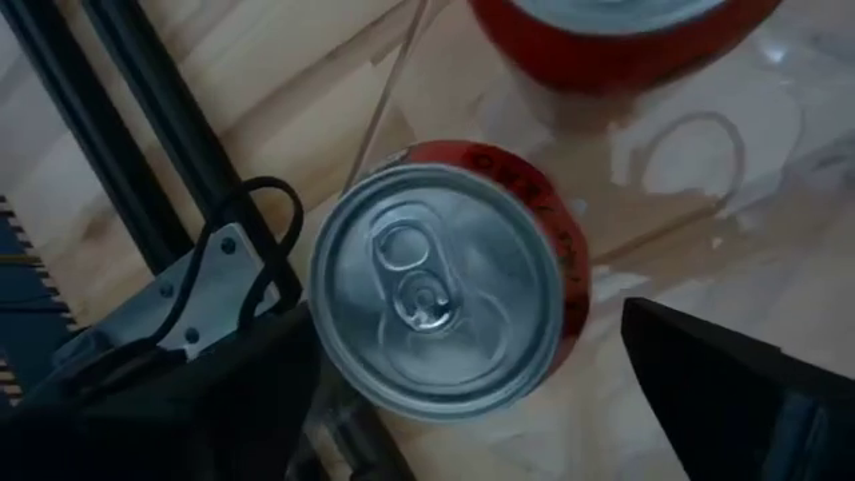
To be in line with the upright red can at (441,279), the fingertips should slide 0.3 in to the left.
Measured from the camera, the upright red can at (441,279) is 3.4 in away.
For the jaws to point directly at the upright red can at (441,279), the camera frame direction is up.
